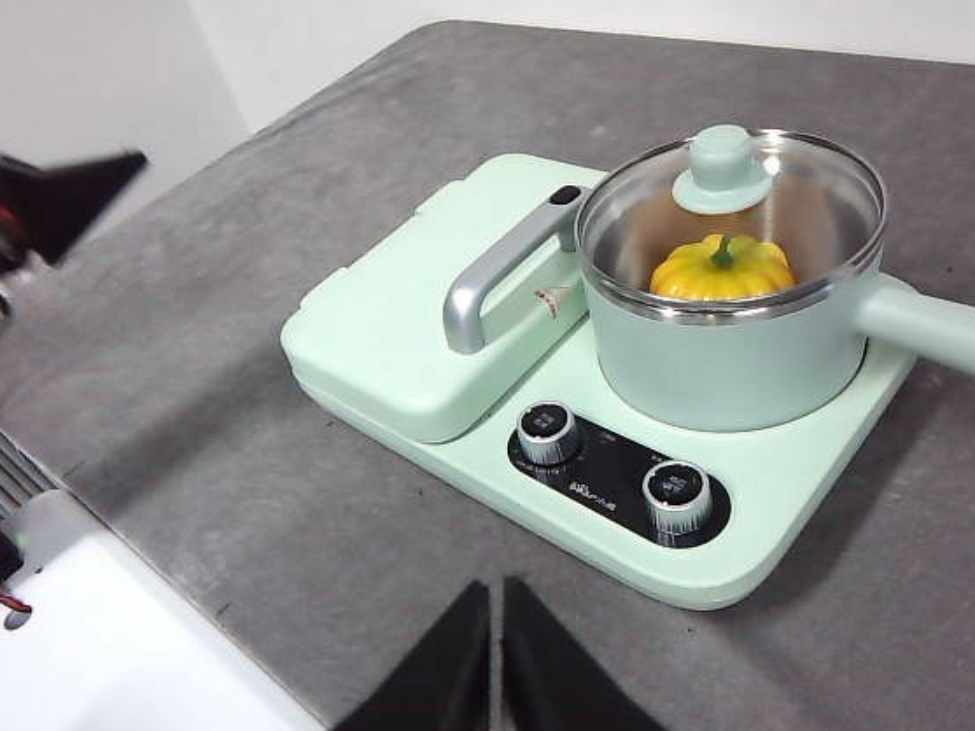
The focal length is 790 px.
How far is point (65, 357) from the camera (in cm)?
73.9
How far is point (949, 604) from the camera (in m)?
0.397
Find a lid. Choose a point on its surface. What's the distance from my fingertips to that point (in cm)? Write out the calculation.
Where the fingertips would meet: pixel (498, 606), depth: about 12.3 cm
Lid: pixel (790, 191), depth: about 44.2 cm
Forward = object depth - fingertip depth = 44.2 - 12.3 = 31.9 cm
Right of the fingertips: about 16.5 cm
Down from the fingertips: about -15.6 cm
Total distance = sqrt(forward^2 + right^2 + down^2) = sqrt(31.9^2 + 16.5^2 + (-15.6)^2) = 39.2 cm
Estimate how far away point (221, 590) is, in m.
0.509
